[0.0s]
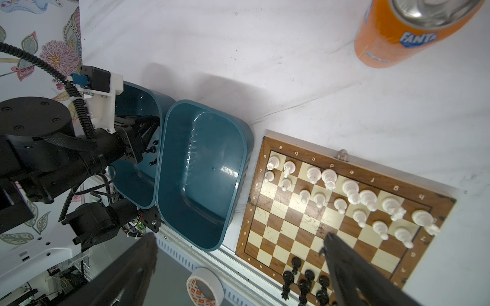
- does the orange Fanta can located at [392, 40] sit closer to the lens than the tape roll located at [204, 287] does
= yes
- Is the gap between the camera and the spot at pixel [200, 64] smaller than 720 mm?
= yes
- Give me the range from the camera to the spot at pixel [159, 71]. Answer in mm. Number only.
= 378
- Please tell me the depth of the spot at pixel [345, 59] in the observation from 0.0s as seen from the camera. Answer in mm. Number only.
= 232
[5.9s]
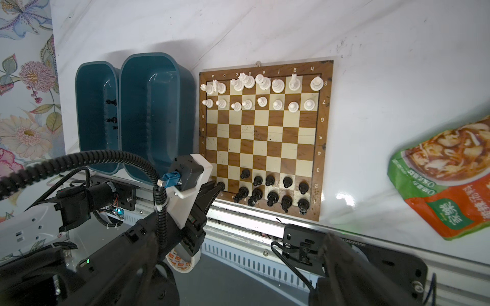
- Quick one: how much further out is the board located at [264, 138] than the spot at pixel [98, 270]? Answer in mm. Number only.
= 127
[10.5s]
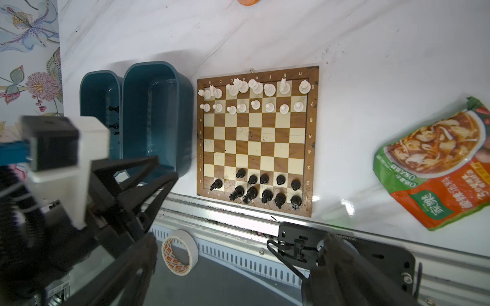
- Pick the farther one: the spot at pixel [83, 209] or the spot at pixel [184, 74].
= spot at pixel [184, 74]
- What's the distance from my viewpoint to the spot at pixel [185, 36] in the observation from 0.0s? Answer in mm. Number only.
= 334
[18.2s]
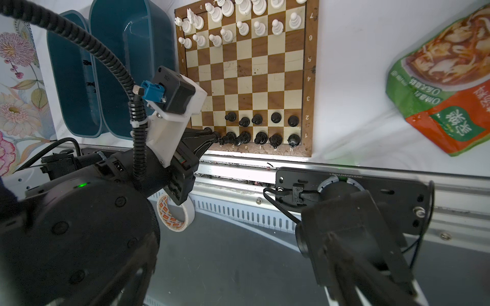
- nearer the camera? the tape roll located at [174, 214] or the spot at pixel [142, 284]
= spot at pixel [142, 284]
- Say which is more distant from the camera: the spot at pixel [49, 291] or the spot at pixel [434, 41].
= spot at pixel [434, 41]
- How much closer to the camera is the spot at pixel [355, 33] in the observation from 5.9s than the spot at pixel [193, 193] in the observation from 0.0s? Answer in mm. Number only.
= 141
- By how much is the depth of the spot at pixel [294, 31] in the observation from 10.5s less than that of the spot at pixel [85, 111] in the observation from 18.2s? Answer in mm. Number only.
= 162
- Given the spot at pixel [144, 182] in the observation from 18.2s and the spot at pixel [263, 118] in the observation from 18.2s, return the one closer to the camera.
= spot at pixel [144, 182] in the observation from 18.2s
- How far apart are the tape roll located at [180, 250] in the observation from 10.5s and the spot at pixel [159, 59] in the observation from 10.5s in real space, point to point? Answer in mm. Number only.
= 453
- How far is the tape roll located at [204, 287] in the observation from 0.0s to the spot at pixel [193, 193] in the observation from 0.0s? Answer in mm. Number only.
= 235
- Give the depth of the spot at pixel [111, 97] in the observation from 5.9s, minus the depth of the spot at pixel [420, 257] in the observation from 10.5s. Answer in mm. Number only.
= 220
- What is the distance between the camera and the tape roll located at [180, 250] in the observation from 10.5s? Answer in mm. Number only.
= 433
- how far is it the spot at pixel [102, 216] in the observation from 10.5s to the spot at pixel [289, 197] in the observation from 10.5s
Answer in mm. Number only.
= 265
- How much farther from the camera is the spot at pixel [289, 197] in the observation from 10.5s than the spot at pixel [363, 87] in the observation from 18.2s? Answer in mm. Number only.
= 76
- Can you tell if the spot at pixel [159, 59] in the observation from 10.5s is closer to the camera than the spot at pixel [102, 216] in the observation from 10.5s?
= no
